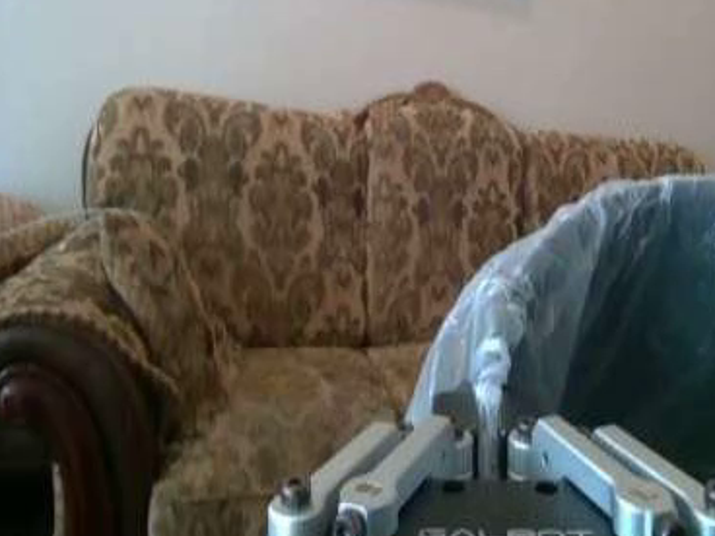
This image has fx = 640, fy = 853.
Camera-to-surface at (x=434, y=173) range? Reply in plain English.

The depth is 1.99 m.

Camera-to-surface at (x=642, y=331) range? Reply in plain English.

The depth is 0.28 m.

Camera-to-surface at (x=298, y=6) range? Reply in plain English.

The depth is 2.11 m.

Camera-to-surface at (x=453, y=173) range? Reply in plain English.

The depth is 2.00 m.

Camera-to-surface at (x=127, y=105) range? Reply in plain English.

The depth is 1.79 m.

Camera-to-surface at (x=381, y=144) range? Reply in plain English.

The depth is 1.98 m.

